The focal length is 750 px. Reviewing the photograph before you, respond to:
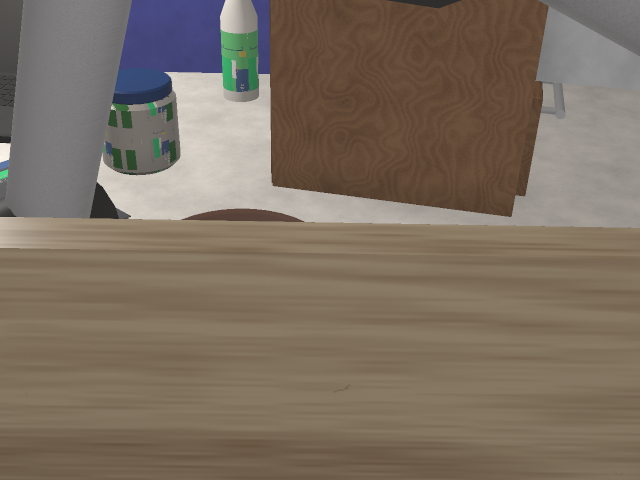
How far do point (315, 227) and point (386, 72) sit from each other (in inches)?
20.47

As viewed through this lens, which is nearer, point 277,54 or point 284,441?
point 284,441

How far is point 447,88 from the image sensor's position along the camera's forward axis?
0.739 metres

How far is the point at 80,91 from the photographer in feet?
1.010

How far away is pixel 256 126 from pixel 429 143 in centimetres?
29.4

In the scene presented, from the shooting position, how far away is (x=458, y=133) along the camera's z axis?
759 mm

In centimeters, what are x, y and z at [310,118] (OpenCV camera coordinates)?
(-1.0, -12.7, 78.9)

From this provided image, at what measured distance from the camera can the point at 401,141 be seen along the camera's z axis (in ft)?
2.553

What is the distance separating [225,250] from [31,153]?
0.135 meters

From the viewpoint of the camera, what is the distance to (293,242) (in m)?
0.247

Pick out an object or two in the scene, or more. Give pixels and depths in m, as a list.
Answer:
- jar (142, 123): 0.820 m

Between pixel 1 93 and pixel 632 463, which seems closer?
pixel 632 463

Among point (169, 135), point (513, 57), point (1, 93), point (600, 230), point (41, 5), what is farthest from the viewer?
point (1, 93)

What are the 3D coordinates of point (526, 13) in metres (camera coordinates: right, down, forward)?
(0.188, -0.206, 0.687)

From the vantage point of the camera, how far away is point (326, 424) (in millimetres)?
280

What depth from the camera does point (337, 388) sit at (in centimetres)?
27.1

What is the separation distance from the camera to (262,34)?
129.5 cm

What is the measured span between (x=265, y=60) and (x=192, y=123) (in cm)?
37.3
